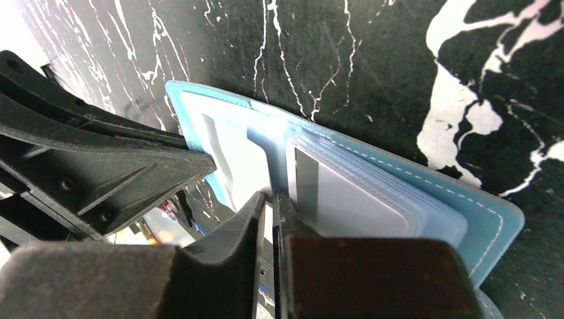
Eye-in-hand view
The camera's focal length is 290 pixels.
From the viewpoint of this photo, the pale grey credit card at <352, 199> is 0.099 metres away.
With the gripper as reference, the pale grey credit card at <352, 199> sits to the right.
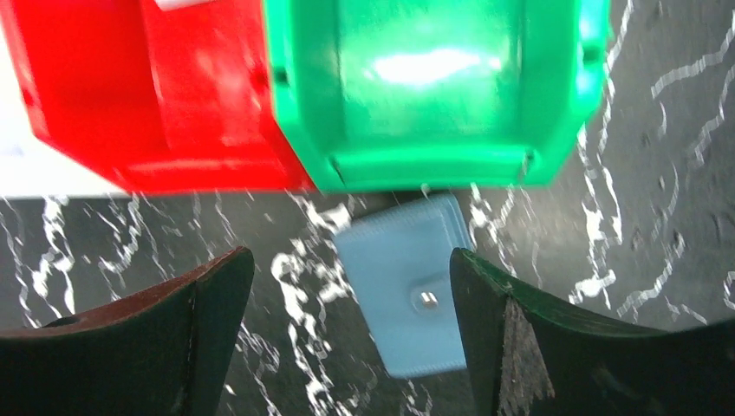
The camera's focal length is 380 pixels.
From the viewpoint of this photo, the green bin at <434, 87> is 0.211 metres away.
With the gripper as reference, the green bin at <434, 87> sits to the right.
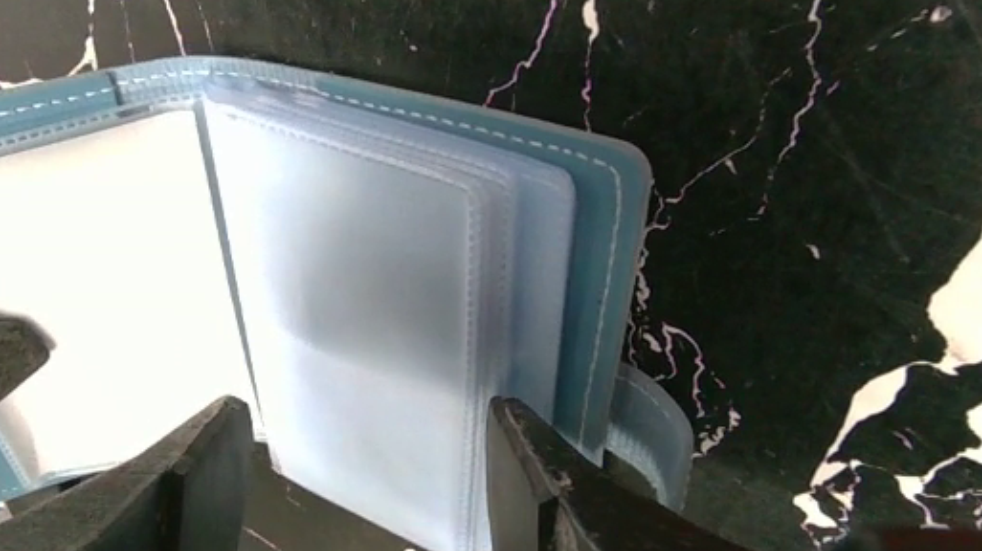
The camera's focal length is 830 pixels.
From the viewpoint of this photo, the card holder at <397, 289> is 0.147 metres away.
